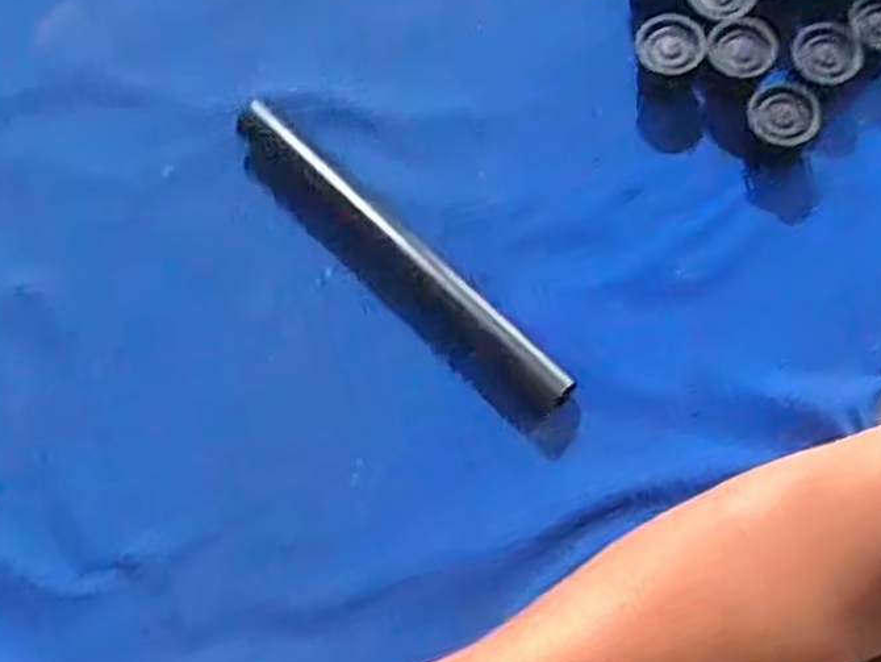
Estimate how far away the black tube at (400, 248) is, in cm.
43.6
